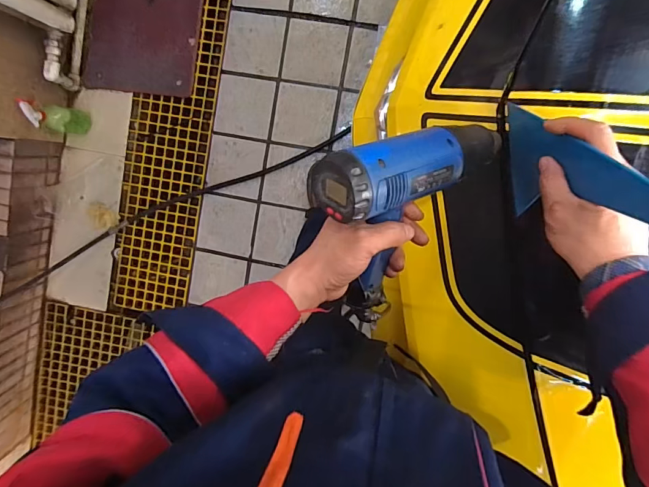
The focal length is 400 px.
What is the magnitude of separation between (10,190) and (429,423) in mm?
1490

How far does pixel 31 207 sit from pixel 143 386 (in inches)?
54.64

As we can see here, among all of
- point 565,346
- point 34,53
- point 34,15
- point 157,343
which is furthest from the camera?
point 34,53

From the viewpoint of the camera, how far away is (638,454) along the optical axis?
1.110ft

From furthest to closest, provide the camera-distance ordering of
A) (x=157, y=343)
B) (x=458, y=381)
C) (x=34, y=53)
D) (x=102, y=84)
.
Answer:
(x=102, y=84)
(x=34, y=53)
(x=458, y=381)
(x=157, y=343)

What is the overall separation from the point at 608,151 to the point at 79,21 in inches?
62.52

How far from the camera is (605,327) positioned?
36.5 cm

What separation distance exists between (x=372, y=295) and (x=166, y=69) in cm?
127.1

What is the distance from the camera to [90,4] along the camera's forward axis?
127.6 centimetres

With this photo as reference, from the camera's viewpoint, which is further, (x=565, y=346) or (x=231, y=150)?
(x=231, y=150)

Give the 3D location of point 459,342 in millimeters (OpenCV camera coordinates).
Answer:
(198, 142, 625)

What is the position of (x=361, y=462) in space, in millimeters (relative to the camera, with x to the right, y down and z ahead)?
(23, 138, 277)

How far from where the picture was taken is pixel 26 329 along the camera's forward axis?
157.7cm

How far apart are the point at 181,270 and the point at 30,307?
0.635 m

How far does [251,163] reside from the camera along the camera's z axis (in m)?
1.402

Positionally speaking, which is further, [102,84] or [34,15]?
[102,84]

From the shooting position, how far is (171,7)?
1.281 metres

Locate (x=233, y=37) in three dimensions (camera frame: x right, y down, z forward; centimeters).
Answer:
(-31.9, -72.2, 131.8)

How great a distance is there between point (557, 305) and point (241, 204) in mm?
1107

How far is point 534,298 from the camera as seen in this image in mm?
539

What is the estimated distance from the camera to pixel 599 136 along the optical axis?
0.356 metres

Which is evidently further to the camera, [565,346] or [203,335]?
[565,346]

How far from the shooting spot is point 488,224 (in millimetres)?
561
